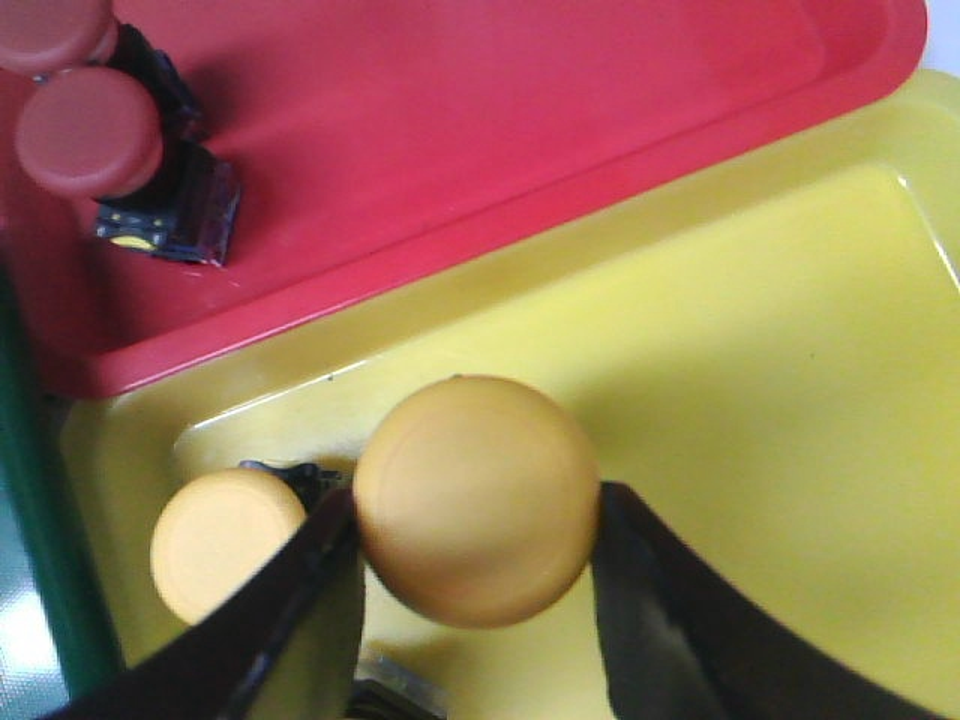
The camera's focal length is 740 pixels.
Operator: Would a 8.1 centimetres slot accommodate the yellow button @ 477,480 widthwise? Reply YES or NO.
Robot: YES
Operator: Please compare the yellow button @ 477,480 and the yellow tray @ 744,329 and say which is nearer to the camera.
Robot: the yellow button
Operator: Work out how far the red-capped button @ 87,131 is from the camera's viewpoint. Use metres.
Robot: about 0.199 metres
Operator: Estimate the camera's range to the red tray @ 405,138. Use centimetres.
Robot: about 27.6 centimetres
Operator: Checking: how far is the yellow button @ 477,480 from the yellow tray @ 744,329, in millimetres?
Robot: about 180 millimetres
